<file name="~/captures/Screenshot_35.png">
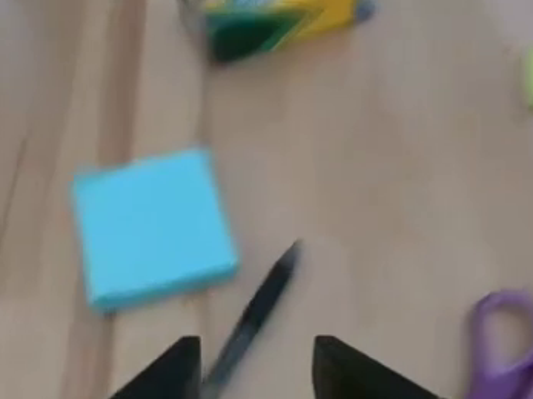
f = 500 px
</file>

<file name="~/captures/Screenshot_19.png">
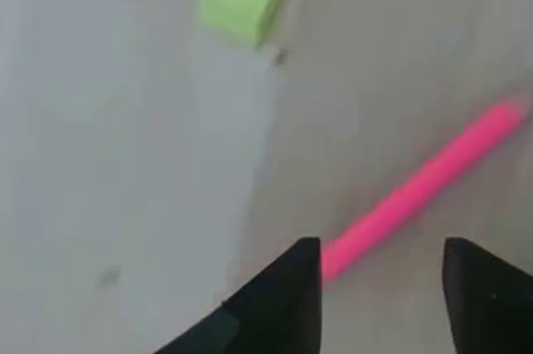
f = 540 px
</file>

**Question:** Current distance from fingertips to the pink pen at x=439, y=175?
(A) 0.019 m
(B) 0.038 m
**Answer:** (B) 0.038 m

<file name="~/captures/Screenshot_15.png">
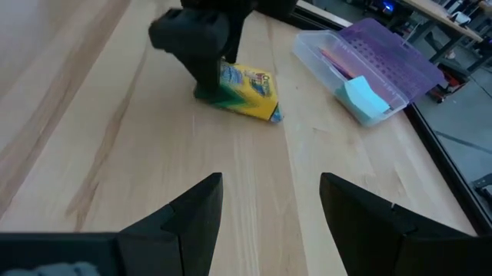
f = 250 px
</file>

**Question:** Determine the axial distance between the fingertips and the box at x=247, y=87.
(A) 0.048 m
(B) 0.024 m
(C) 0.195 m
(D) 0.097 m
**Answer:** (C) 0.195 m

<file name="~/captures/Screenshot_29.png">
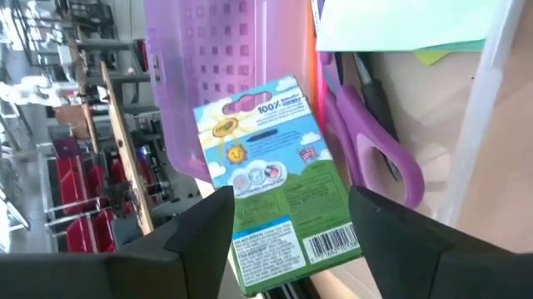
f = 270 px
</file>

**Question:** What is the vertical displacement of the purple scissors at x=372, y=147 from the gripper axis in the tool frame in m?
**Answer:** 0.009 m up

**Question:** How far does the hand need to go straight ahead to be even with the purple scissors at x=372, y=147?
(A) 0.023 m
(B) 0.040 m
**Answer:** (B) 0.040 m

